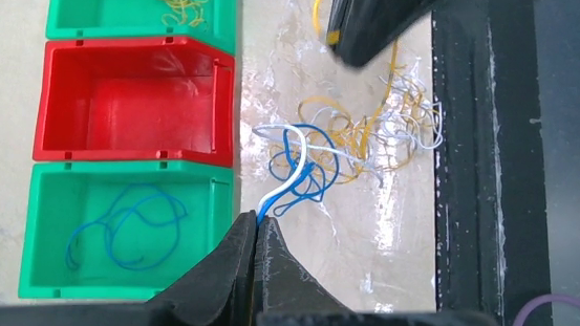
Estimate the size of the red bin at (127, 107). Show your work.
Physical span ≈ 18.2 cm
Edges: (40, 97), (232, 102)
Apparent span = sqrt((232 - 40)^2 + (102 - 97)^2) = 192 px
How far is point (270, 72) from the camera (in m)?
0.47
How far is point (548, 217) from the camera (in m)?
0.42
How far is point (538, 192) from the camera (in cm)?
42.1
